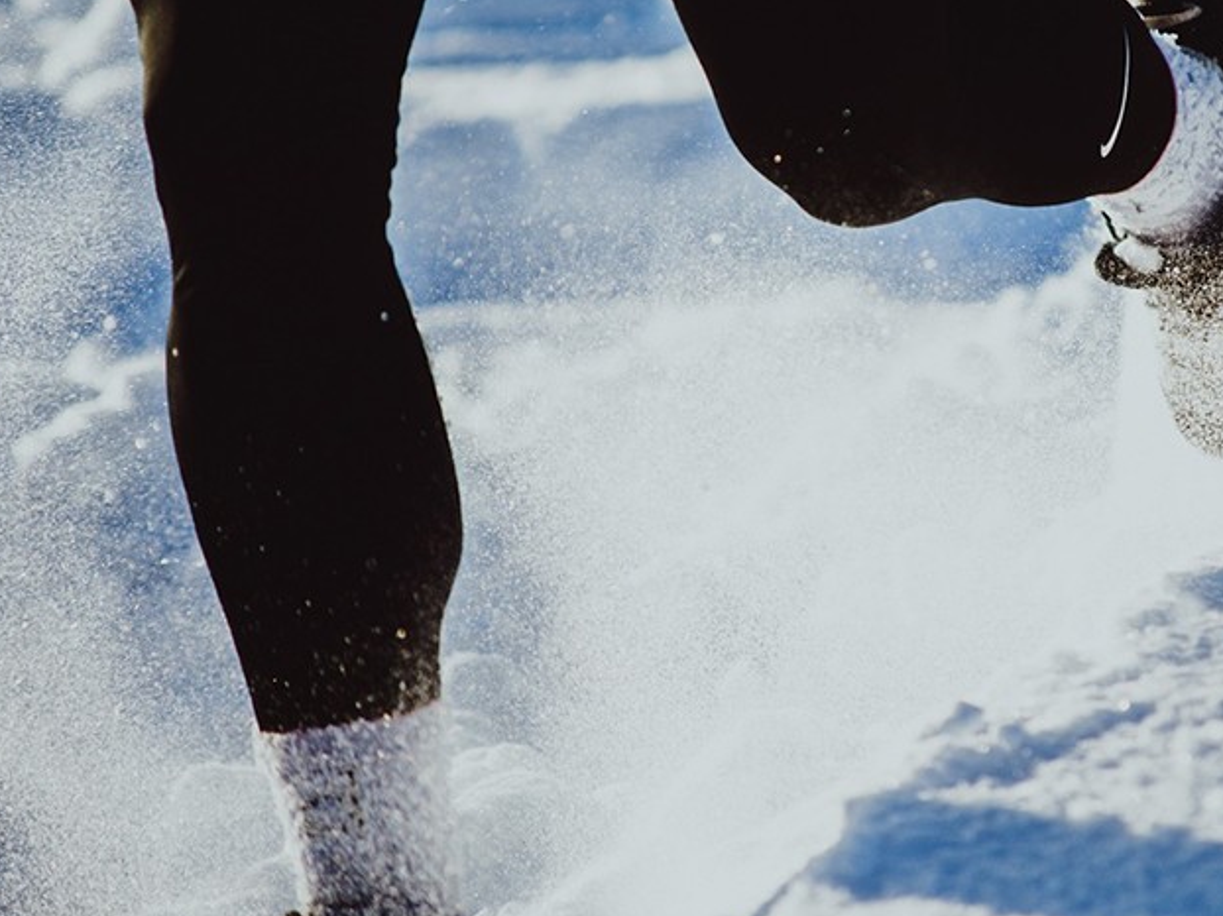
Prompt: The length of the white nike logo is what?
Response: About 6.4 cm.

